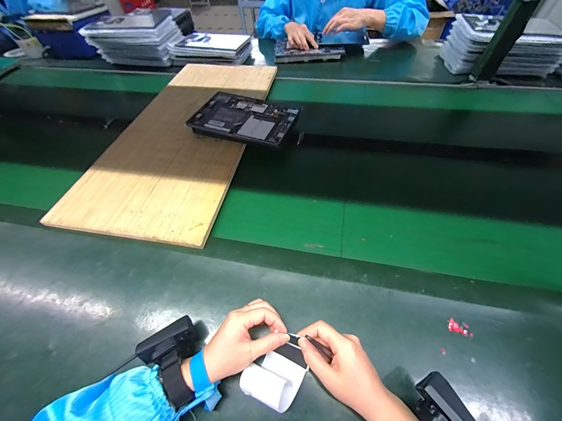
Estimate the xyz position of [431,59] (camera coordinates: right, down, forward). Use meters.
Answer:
(0.565, -0.567, 0.889)

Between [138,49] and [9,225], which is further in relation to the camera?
[138,49]

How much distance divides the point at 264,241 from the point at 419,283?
26.6 centimetres

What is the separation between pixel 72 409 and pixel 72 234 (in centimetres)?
33.6

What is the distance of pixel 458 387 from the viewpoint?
0.306 meters

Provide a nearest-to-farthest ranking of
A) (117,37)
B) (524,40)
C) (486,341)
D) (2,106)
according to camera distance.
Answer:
(486,341), (524,40), (117,37), (2,106)

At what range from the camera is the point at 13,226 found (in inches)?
19.52

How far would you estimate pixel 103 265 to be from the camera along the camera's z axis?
433 millimetres

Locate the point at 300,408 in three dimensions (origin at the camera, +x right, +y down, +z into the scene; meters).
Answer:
(0.025, 0.255, 0.305)

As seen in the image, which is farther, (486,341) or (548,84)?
(548,84)

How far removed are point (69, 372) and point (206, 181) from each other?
14.66 inches

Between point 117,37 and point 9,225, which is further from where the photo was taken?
point 117,37

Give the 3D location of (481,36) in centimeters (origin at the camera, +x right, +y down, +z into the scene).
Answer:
(57.7, -49.9, 68.1)

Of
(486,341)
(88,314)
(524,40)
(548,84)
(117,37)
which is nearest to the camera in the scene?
(486,341)

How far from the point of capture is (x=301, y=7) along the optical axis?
0.982 meters

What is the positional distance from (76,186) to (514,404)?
83.3 centimetres

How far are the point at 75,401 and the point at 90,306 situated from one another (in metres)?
0.163

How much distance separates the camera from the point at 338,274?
39.3 centimetres

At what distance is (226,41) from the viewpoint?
0.948 m

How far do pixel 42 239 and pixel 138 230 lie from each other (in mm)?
208

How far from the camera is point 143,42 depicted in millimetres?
828

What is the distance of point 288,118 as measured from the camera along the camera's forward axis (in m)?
0.599

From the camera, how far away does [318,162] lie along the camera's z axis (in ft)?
2.085
